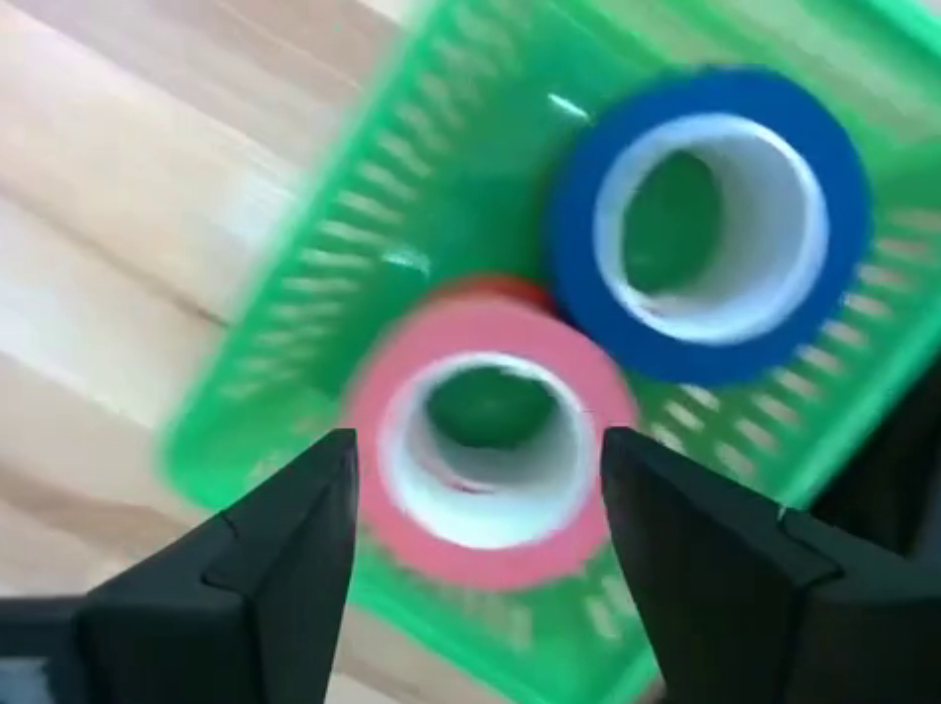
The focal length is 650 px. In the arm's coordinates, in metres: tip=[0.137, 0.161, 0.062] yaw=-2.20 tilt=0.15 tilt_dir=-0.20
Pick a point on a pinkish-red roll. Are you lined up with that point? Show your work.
Pinkish-red roll: pixel (485, 429)
Going straight down, the gripper lands at: (488, 362)
Offset right in the image: about 0.000 m
Offset up in the image: about -0.020 m
Image right, in the arm's axes = (cos(yaw), sin(yaw)) = (cos(-2.20), sin(-2.20)) = (-0.589, -0.808)
Image up, in the arm's axes = (-sin(yaw), cos(yaw)) = (0.808, -0.589)
Move = offset right * image right + offset up * image up = 0.000 * (-0.589, -0.808) + (-0.020) * (0.808, -0.589) = (-0.016, 0.012) m
New position = tip + move = (0.137, 0.161) + (-0.016, 0.012) = (0.121, 0.173) m
Length of the move = sqrt((-0.016)^2 + 0.012^2) = 0.02000 m
Lined up (within 0.02 m)? 0.02000 >= 0.02, so no
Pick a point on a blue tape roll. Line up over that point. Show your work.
Blue tape roll: pixel (705, 199)
Going straight down, the gripper lands at: (488, 362)
Offset right in the image: about 0.056 m
Offset up in the image: about 0.045 m
Image right, in the arm's axes = (cos(yaw), sin(yaw)) = (cos(-2.20), sin(-2.20)) = (-0.589, -0.808)
Image up, in the arm's axes = (-sin(yaw), cos(yaw)) = (0.808, -0.589)
Move = offset right * image right + offset up * image up = 0.056 * (-0.589, -0.808) + 0.045 * (0.808, -0.589) = (0.003, -0.072) m
New position = tip + move = (0.137, 0.161) + (0.003, -0.072) = (0.140, 0.089) m
Length of the move = sqrt(0.003^2 + (-0.072)^2) = 0.072 m
Lined up to begin with (within 0.02 m)? 0.072 >= 0.02, so no
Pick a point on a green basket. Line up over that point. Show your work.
Green basket: pixel (298, 298)
Going straight down, the gripper lands at: (488, 362)
Offset right in the image: about -0.054 m
Offset up in the image: about 0.016 m
Image right, in the arm's axes = (cos(yaw), sin(yaw)) = (cos(-2.20), sin(-2.20)) = (-0.589, -0.808)
Image up, in the arm's axes = (-sin(yaw), cos(yaw)) = (0.808, -0.589)
Move = offset right * image right + offset up * image up = -0.054 * (-0.589, -0.808) + 0.016 * (0.808, -0.589) = (0.045, 0.034) m
New position = tip + move = (0.137, 0.161) + (0.045, 0.034) = (0.182, 0.195) m
Length of the move = sqrt(0.045^2 + 0.034^2) = 0.056 m
Lined up to begin with (within 0.02 m)? 0.056 >= 0.02, so no
